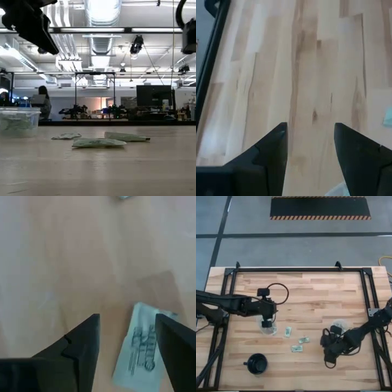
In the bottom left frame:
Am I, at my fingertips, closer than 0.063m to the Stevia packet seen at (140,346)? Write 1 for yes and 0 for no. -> 1
